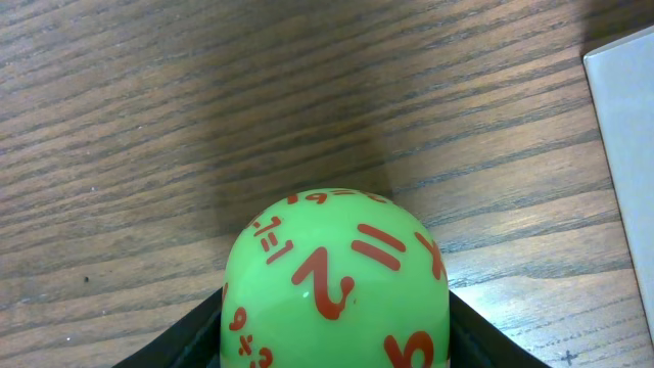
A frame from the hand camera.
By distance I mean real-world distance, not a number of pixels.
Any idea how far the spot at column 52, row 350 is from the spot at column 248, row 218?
10.2 cm.
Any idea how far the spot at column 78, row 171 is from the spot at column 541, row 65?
17.4 cm.
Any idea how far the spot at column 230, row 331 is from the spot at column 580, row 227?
12.3 cm.
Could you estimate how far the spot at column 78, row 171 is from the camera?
12.6 cm.
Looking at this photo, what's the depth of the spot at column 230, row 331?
6.9 cm.
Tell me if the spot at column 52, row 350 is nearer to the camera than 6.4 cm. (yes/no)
No.
